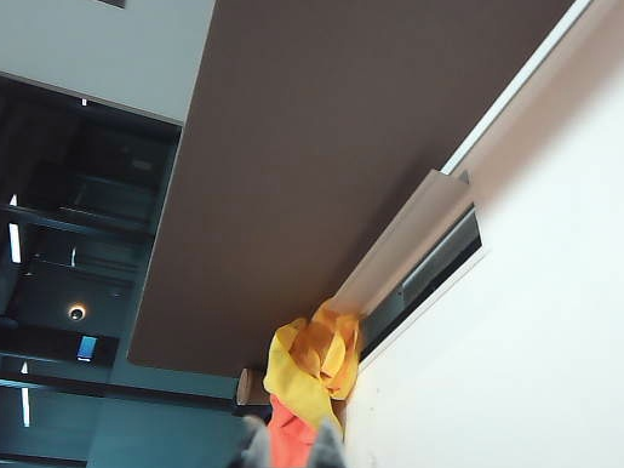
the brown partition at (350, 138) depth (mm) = 655
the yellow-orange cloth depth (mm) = 928
